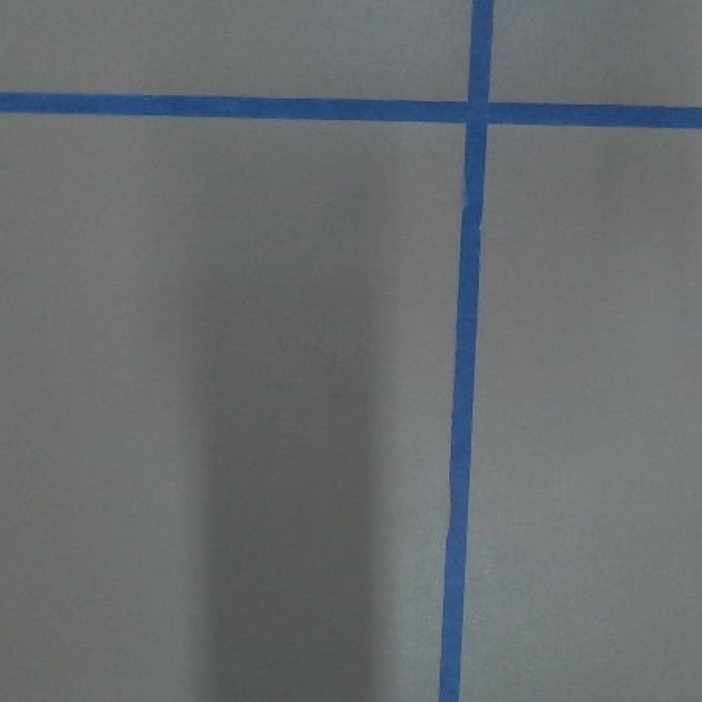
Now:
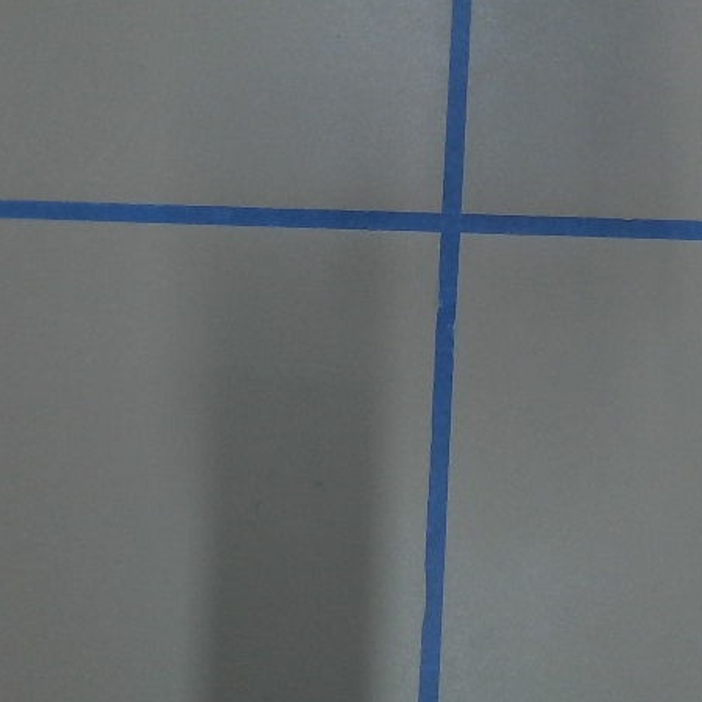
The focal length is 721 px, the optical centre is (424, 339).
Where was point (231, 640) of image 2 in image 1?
[249, 555]
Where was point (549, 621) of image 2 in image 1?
[579, 535]
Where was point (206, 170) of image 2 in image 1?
[208, 57]
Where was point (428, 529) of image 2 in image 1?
[452, 441]
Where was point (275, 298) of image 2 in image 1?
[286, 198]
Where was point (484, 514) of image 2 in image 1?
[511, 425]
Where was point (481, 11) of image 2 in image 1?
out of view
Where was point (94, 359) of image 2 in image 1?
[95, 265]
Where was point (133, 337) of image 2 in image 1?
[135, 241]
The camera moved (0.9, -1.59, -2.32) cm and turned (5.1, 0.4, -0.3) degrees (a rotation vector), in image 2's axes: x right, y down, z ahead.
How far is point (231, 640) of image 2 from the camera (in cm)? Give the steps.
In image 1: (249, 555)
Lens distortion: small
Corrected for the turn = (249, 555) rotated by (-5.1, -0.4, 0.3) degrees = (237, 627)
Disparity in y = 627 - 640 = -13 px
Pixels from centre = 627 - 339 = 288 px
Depth = (focal length · move down - pixels from centre · move ahead) / disparity = (721 · (-1.59) - 288 · (-2.32)) / (-13) = (-1146.39 - (-668.16)) / (-13) = -478.23 / (-13) = 36.8 cm
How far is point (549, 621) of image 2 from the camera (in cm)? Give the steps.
In image 1: (579, 535)
Lens distortion: small
Corrected for the turn = (579, 535) rotated by (-5.1, -0.4, 0.3) degrees = (577, 606)
Disparity in x = 577 - 549 = 28 px
Pixels from centre = 577 - 424 = 153 px
Depth = (focal length · move right - pixels from centre · move ahead) / disparity = (721 · 0.9 - 153 · (-2.32)) / 28 = (648.9 - (-354.96)) / 28 = 1003.86 / 28 = 35.9 cm
